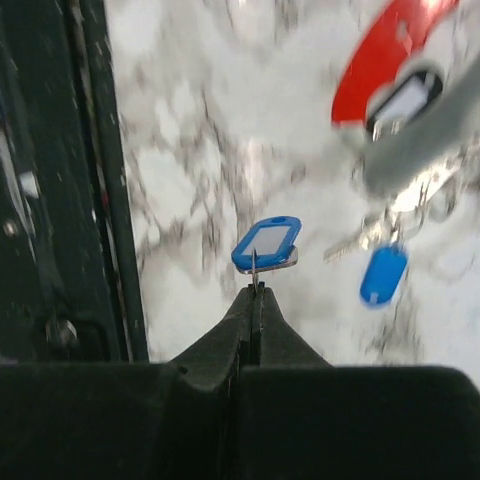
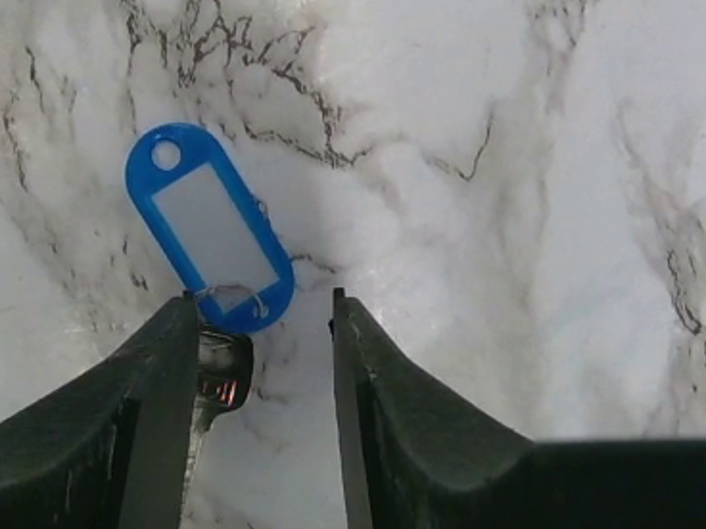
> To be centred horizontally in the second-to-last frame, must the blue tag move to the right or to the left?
left
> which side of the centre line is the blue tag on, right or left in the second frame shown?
left
